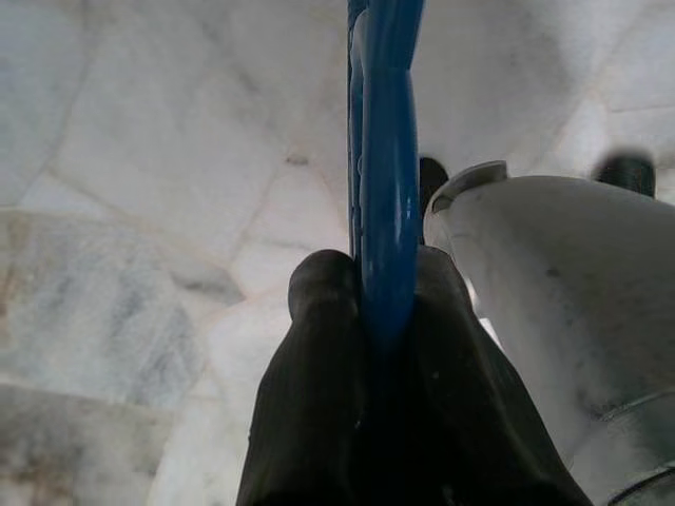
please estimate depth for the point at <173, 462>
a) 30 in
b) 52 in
a) 30 in
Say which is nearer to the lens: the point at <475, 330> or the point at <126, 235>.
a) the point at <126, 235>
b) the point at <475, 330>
b) the point at <475, 330>
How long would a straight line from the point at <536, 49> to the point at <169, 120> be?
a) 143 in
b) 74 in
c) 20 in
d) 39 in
c) 20 in
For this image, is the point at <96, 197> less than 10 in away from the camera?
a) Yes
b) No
b) No
